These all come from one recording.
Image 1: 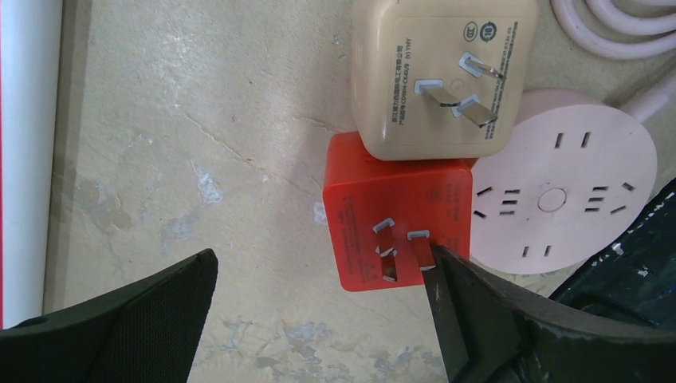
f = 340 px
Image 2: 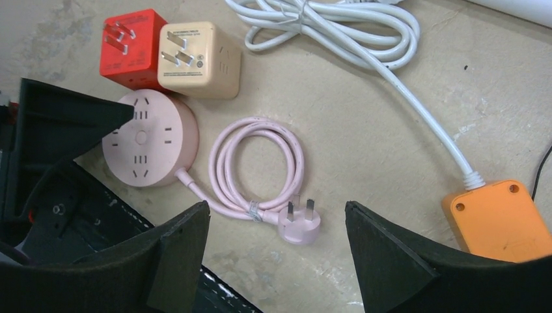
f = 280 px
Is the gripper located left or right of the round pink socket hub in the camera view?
Right
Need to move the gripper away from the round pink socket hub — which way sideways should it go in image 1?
Left
